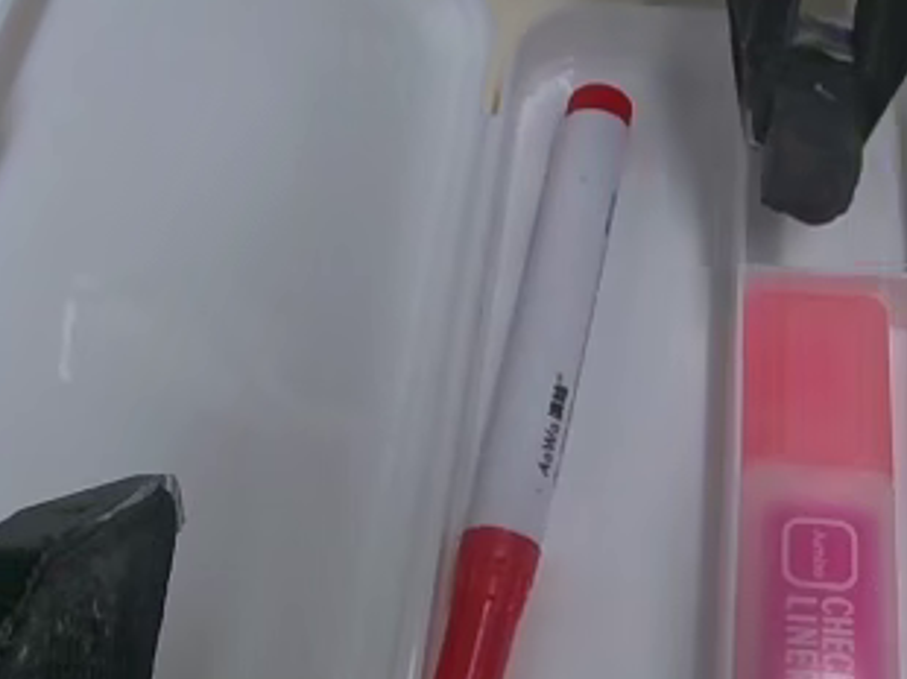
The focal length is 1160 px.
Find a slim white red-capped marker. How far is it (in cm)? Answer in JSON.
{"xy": [528, 414], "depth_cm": 20.7}
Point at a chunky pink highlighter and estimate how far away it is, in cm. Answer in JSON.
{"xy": [820, 601], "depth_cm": 18.4}
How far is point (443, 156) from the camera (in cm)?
22.7
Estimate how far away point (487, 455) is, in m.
0.204
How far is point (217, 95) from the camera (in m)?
0.184
